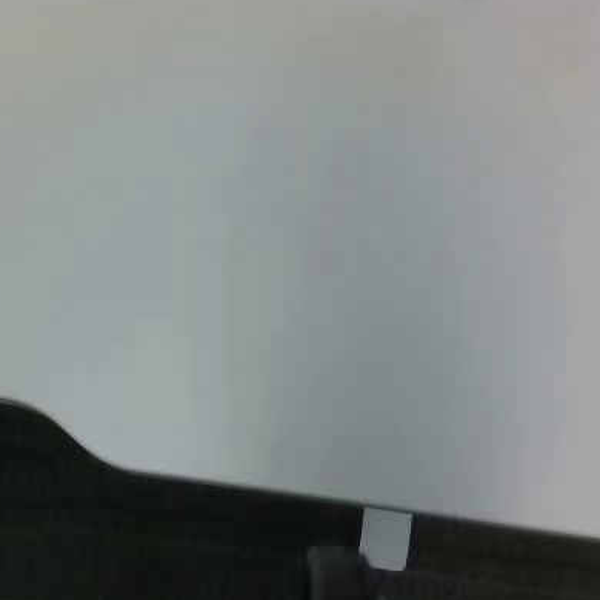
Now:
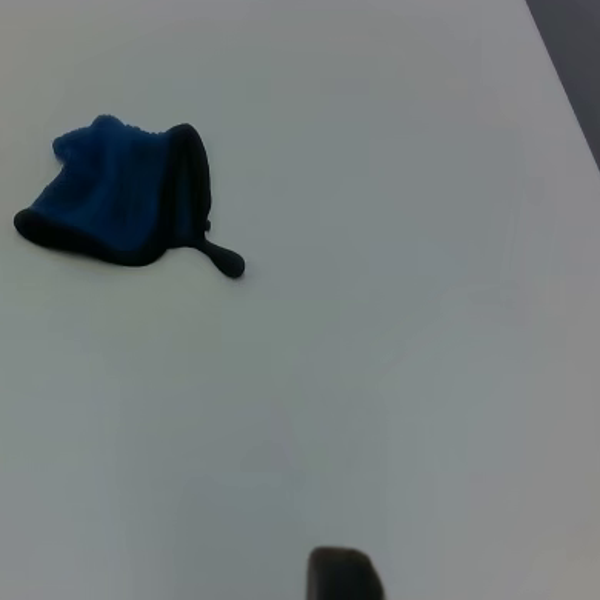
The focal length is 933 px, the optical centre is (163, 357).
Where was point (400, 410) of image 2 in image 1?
out of view
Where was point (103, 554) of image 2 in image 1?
[254, 291]
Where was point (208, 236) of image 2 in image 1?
out of view
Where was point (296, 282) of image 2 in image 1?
[542, 4]
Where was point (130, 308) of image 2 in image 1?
[333, 5]
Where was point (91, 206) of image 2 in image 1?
out of view
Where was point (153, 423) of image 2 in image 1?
[334, 154]
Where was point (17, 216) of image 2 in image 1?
out of view
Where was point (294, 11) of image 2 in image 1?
out of view
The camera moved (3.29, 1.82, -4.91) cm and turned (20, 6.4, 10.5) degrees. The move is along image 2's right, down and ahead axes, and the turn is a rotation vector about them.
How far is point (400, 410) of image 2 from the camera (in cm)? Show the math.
Same point in image 1: out of view, so can't triangulate
Estimated depth ≈ 53.4 cm
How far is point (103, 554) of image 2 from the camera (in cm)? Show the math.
Same point in image 1: (254, 291)
Lens distortion: small
Without the rotation = (254, 291) rotated by (-20, -6.4, -10.5) degrees = (167, 615)
Disparity in x = 167 − 103 = 64 px
Pixels from centre = 167 − 163 = 4 px
Depth = (focal length × move right − pixels from centre × move ahead) ÷ disparity = (933 × 3.29 − 4 × (-4.91)) ÷ 64 = (3069.57 − (-19.64)) ÷ 64 = 3089.21 ÷ 64 = 48.3 cm
